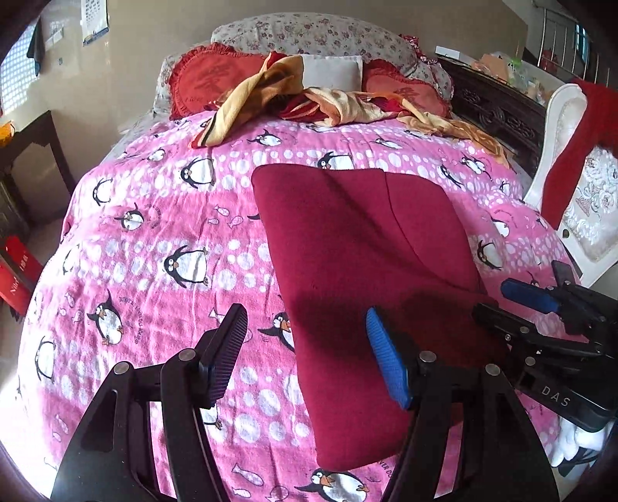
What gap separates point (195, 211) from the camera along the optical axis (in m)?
0.27

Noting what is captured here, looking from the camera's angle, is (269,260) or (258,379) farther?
(269,260)

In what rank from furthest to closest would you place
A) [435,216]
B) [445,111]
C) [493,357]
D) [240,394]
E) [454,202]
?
1. [445,111]
2. [454,202]
3. [435,216]
4. [240,394]
5. [493,357]

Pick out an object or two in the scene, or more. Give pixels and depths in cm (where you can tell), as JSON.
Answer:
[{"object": "dark red garment", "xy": [359, 247], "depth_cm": 17.4}, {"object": "pink penguin-print bedspread", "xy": [155, 247], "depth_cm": 23.3}, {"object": "rumpled golden cloth", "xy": [270, 89], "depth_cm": 32.5}, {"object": "white chair", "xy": [593, 193]}]

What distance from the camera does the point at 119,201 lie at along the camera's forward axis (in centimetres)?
26.9

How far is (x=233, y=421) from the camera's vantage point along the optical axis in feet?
0.48

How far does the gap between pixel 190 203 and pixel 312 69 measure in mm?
687

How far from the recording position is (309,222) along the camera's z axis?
0.18 m

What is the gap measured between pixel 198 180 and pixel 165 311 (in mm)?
179

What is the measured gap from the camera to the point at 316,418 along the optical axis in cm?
12.2

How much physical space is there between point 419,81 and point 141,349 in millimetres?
1177

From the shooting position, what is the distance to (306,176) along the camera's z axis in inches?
8.38

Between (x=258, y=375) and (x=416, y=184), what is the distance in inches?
8.98

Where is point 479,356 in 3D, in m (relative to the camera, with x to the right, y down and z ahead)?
(0.122, 0.073, 0.123)

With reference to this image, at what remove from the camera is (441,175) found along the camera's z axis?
30.2cm

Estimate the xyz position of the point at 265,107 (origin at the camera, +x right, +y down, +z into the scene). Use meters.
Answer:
(-0.070, -0.256, 0.361)

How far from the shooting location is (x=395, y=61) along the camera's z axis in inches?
28.75

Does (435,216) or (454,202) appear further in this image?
(454,202)
